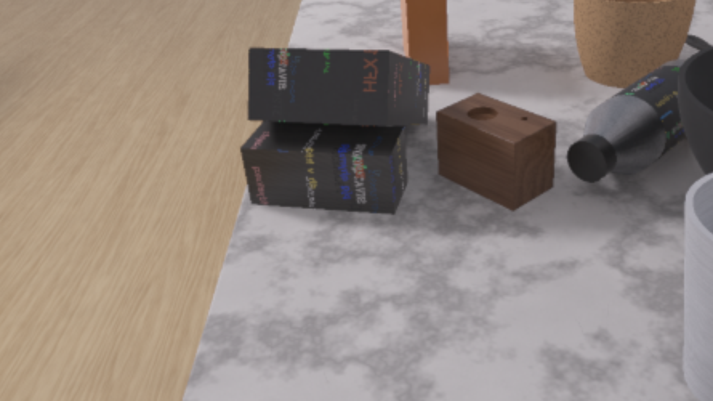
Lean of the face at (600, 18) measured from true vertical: 3 deg
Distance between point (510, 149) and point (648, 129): 98 millimetres
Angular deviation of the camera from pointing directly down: 58 deg
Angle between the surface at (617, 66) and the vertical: 15 deg
